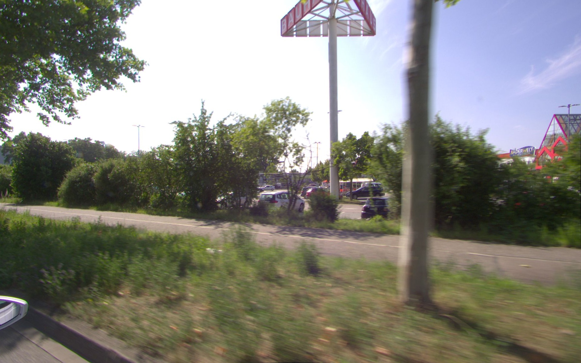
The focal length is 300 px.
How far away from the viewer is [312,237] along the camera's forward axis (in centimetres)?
848

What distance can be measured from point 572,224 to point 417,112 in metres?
7.58

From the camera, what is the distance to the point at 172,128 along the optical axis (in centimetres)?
1616

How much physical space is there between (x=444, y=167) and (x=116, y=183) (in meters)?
19.9

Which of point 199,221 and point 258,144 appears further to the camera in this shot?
point 258,144

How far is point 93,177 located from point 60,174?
11225mm

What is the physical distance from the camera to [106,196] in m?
20.7

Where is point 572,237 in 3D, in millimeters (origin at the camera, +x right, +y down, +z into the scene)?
(6635, 1137, 7004)

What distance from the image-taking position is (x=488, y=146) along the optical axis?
363 inches

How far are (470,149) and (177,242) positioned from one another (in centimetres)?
868

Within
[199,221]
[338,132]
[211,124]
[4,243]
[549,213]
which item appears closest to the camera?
[4,243]

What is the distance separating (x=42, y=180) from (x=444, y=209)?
33.6 m

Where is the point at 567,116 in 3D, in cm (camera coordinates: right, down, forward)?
(5654, -1390, 6075)

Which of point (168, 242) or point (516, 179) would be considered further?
point (516, 179)

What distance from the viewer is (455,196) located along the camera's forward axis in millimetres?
8490

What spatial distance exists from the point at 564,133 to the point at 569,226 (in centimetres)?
7112

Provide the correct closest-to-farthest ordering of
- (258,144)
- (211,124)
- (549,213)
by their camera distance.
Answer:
(549,213), (258,144), (211,124)

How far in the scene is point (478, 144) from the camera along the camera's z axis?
372 inches

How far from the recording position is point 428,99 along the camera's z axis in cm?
293

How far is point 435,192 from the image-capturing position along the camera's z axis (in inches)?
117

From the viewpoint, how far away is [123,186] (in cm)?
2022

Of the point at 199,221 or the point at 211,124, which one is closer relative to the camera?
the point at 199,221

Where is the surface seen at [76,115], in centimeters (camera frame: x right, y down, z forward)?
(-962, -310, 1330)
